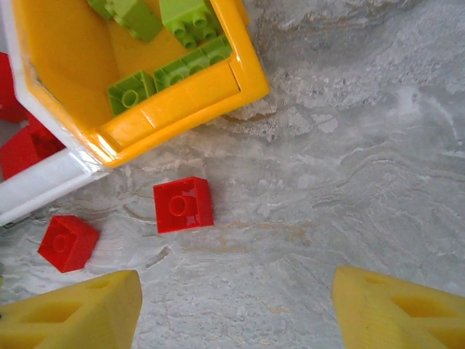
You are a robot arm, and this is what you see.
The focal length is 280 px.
Q: How far is the orange-yellow container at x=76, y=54 from the tool's pointing line, up or down, in the wrist camera image?
A. up by 6.5 centimetres
B. down by 6.5 centimetres
A: A
Q: How far in front of the tool tip does the orange-yellow container sit along the approach axis, ignoring sideways offset?
A. 13.9 centimetres
B. 27.2 centimetres
A: A
Q: From the wrist camera view, how far is the red lego at x=183, y=201 from the fingertips?
A. 53.7 centimetres
B. 9.8 centimetres
C. 30.4 centimetres
D. 17.3 centimetres
A: B
Q: Left/right offset of the orange-yellow container with respect to the end effector?
A. left by 10.7 centimetres
B. right by 10.7 centimetres
A: A
